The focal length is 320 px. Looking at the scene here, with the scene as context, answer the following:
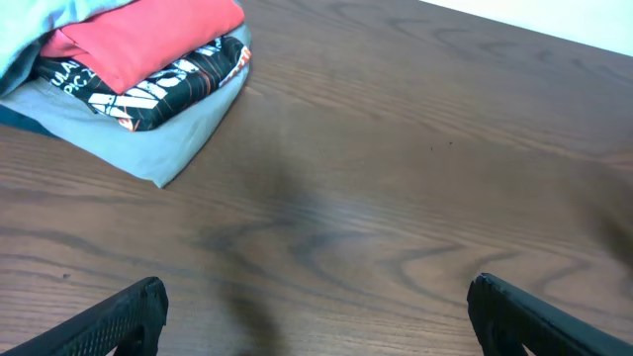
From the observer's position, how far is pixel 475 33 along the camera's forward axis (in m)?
0.647

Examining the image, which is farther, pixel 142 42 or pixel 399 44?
pixel 399 44

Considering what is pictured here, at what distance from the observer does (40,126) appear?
35.4 centimetres

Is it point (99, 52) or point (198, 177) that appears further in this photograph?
point (198, 177)

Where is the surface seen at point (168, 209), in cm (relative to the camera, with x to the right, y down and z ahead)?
(-16.7, 3.4, 35.4)

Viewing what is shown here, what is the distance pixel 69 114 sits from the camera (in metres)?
0.327

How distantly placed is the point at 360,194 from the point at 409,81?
0.793 ft

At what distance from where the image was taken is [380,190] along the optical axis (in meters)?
0.424

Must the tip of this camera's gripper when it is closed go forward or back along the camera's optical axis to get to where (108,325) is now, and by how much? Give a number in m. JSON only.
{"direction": "back", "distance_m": 0.026}

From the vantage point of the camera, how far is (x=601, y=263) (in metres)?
0.442

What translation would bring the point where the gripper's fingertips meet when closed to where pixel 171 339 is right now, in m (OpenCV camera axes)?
(-0.137, 0.117, 0.202)

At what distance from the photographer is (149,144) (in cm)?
34.7

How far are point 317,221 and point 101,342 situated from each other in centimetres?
32.1

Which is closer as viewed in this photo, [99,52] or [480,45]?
[99,52]

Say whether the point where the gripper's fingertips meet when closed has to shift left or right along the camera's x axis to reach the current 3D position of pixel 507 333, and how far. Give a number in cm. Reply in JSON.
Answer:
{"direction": "right", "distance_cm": 4.8}

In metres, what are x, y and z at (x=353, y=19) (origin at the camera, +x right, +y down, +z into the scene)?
(0.062, -0.292, 0.586)

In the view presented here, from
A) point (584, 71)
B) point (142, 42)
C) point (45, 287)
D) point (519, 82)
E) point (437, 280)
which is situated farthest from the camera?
point (584, 71)

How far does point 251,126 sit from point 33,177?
0.243 metres

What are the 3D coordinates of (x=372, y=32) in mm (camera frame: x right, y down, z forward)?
(96, -265, 581)

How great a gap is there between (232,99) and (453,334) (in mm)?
389

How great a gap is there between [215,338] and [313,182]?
203mm

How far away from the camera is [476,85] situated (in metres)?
0.570

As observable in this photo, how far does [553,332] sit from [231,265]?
31.6 centimetres

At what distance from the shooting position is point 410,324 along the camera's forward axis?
350 mm

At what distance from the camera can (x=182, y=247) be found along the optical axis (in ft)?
1.110

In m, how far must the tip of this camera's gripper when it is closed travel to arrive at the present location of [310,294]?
0.264

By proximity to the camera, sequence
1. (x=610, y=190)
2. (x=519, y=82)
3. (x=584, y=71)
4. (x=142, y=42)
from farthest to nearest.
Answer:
(x=584, y=71), (x=519, y=82), (x=610, y=190), (x=142, y=42)
